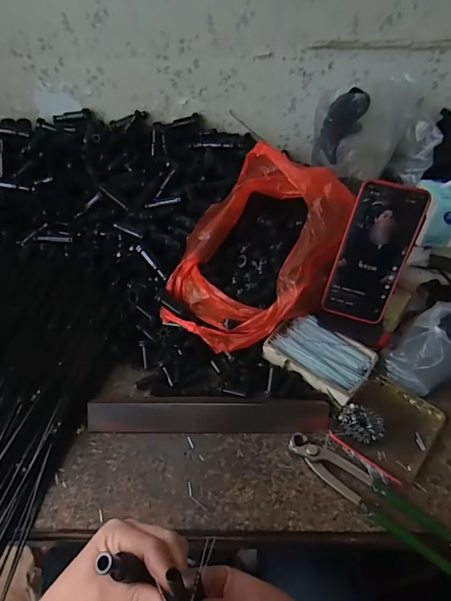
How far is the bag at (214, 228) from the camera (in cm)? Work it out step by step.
Edge pixels: (308, 167), (217, 353)
True size parallel to the image plane ≈ 27.7 cm
Size in the image = √((308 - 217)² + (353 - 167)²) = 207 px
Focal length ≈ 390 px
Depth = focal length · true size / size in the image = 390 · 27.7 / 207 = 52.2 cm
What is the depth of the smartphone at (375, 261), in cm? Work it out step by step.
Edge pixels: (399, 184), (352, 319)
True size parallel to the image plane ≈ 17.5 cm
Size in the image = √((399 - 352)² + (319 - 184)²) = 143 px
Depth = focal length · true size / size in the image = 390 · 17.5 / 143 = 47.7 cm
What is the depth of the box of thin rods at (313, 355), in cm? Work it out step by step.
Edge pixels: (278, 328), (365, 382)
True size parallel to the image plane ≈ 13.3 cm
Size in the image = √((365 - 278)² + (382 - 328)²) = 102 px
Depth = focal length · true size / size in the image = 390 · 13.3 / 102 = 50.9 cm
